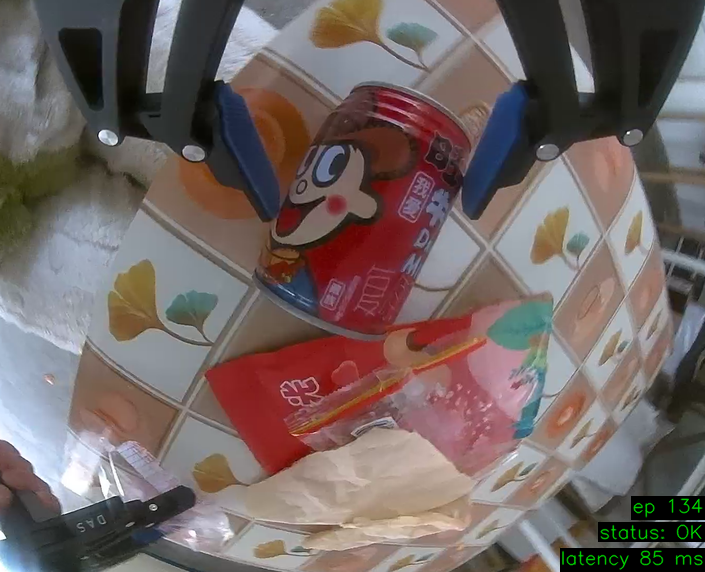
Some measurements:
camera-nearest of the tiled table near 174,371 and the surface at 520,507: the tiled table near 174,371
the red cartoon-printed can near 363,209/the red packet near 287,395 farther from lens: the red packet
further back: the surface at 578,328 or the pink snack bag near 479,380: the surface at 578,328
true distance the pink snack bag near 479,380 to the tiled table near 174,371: 7.4 in
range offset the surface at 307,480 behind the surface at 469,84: 1.6 in
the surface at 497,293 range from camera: 8.1 in
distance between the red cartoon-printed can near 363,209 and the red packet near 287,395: 5.3 in
